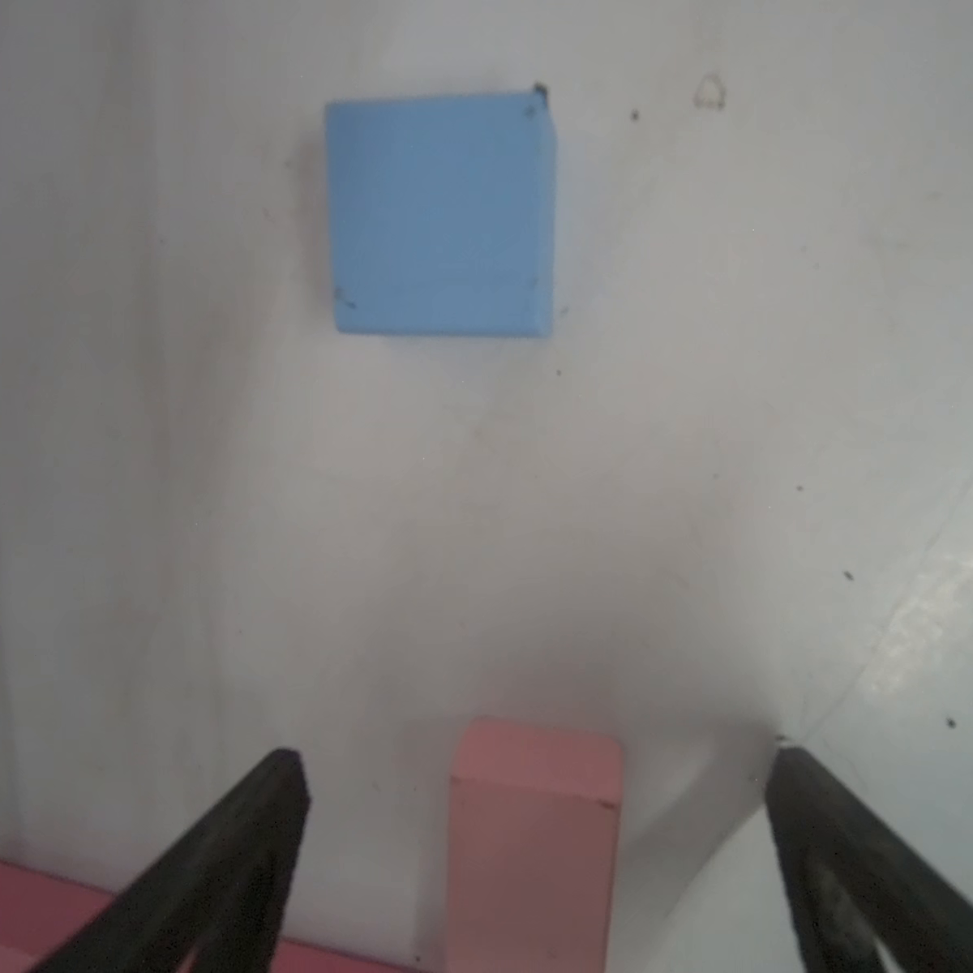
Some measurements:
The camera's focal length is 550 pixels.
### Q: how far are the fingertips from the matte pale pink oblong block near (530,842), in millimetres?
8 mm

